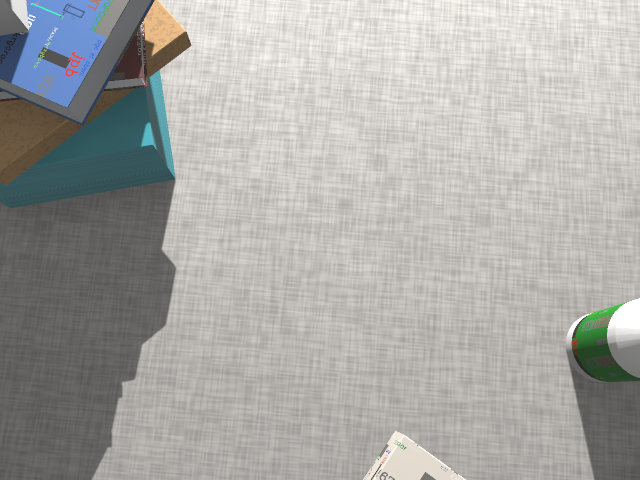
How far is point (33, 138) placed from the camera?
53.3 centimetres

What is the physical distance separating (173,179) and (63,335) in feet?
0.57

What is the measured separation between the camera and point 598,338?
1.768 ft

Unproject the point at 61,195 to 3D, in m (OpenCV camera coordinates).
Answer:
(-0.240, -0.041, 0.630)

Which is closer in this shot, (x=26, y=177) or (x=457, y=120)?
(x=26, y=177)

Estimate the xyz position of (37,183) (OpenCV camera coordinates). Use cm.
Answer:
(-24.6, -4.9, 59.1)

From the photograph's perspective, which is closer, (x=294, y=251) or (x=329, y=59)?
(x=294, y=251)

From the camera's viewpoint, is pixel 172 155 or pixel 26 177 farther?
pixel 172 155

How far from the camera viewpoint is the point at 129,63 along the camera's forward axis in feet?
1.74

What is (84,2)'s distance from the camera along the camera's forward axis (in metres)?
0.50

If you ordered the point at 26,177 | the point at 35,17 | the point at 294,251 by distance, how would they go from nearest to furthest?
the point at 35,17
the point at 26,177
the point at 294,251

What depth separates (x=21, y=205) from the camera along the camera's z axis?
2.086 feet

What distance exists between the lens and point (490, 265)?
627mm

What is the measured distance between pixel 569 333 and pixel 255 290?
285 millimetres

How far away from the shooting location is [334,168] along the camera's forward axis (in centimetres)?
64.8

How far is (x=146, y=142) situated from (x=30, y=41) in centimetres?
11.3

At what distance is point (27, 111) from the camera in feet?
1.77

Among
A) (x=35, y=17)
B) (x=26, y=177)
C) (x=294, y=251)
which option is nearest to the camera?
(x=35, y=17)

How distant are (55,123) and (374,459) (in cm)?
38.5

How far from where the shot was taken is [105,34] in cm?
49.7

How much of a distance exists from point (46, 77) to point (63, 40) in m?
0.03

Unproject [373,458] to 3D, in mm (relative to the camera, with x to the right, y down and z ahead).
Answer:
(46, 189, 589)

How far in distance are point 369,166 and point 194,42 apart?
216 millimetres
